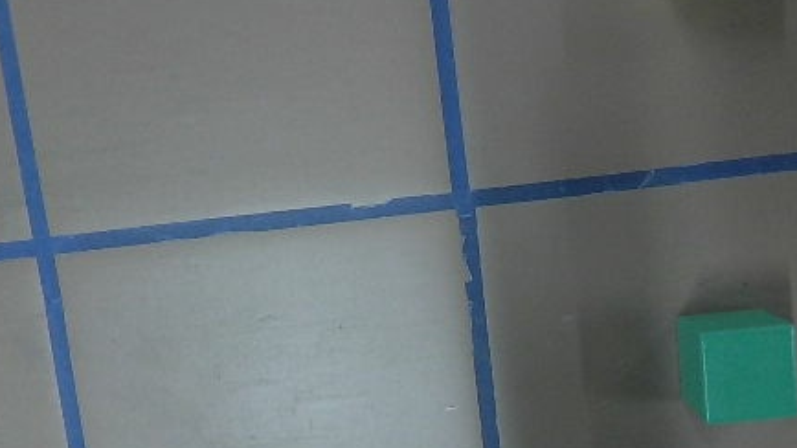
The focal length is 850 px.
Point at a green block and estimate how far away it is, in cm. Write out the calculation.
Location: (735, 351)
Edges: (682, 370), (795, 362)
Apparent size = sqrt((795 - 682)**2 + (370 - 362)**2) = 113 px
Physical size ~ 5.9 cm
Depth = focal length * physical size / apparent size = 850 * 5.9 / 113 = 44.4 cm
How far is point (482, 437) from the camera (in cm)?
49.6
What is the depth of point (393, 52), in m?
0.467
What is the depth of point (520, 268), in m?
0.483
